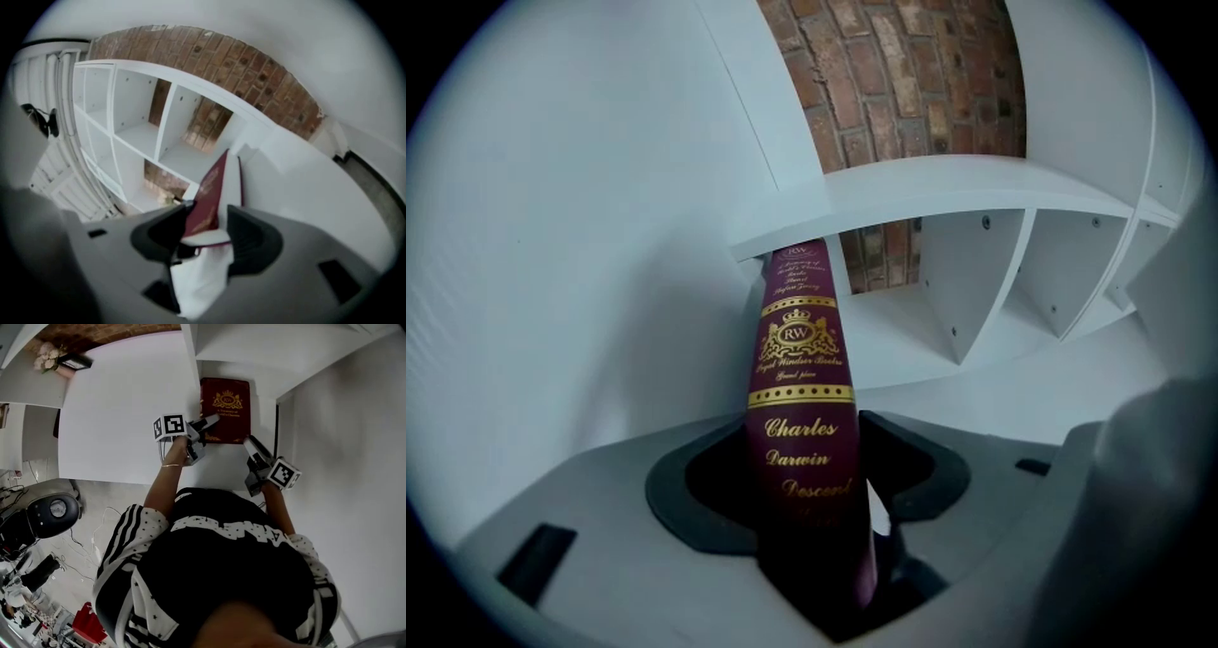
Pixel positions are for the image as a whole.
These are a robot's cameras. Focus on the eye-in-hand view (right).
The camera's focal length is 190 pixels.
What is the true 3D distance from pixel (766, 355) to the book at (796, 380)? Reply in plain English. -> Roughly 0.020 m.
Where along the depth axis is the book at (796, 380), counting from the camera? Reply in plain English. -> 0.074 m or so.
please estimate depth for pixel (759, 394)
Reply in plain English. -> Somewhere near 0.076 m.
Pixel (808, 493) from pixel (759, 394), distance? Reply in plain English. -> 0.042 m or so.
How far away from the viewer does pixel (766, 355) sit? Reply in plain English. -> About 0.085 m from the camera.
